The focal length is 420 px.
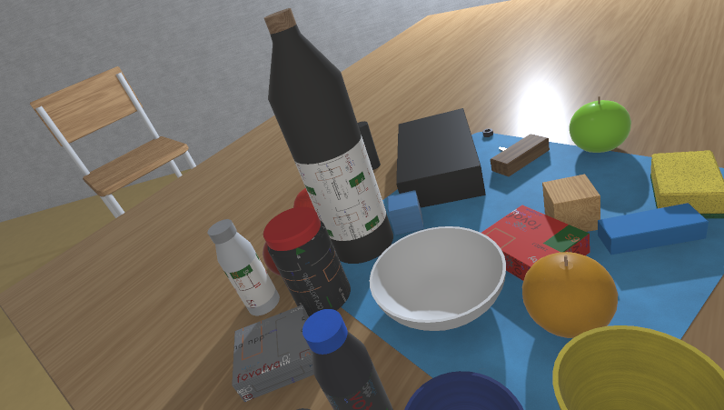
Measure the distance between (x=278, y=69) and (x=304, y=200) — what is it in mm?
227

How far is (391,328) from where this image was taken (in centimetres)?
45.4

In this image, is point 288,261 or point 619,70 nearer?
point 288,261

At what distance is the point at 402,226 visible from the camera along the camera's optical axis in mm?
579

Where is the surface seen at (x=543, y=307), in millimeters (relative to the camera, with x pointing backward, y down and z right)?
(-362, 87, 154)

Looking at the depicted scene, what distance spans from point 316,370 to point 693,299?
1.110 feet

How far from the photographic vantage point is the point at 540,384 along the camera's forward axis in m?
0.36

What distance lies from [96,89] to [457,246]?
215.7cm

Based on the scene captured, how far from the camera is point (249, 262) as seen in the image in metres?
0.50

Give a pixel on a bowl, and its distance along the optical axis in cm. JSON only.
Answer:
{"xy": [439, 277], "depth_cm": 49.0}

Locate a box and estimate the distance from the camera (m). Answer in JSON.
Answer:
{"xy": [271, 355], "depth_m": 0.432}

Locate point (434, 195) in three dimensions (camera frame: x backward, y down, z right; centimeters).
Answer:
(-61.0, -1.4, 10.4)

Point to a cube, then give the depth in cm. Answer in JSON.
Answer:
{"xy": [405, 213], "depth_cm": 56.6}

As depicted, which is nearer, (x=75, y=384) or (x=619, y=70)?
(x=75, y=384)

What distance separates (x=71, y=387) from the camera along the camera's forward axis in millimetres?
524

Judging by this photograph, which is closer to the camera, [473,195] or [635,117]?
[473,195]

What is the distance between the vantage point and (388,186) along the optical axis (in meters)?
0.70

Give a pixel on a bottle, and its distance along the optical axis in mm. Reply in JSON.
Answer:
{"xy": [326, 143], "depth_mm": 469}

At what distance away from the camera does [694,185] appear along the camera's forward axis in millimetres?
452

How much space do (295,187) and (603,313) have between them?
22.50 inches

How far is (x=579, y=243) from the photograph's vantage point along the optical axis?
1.457ft
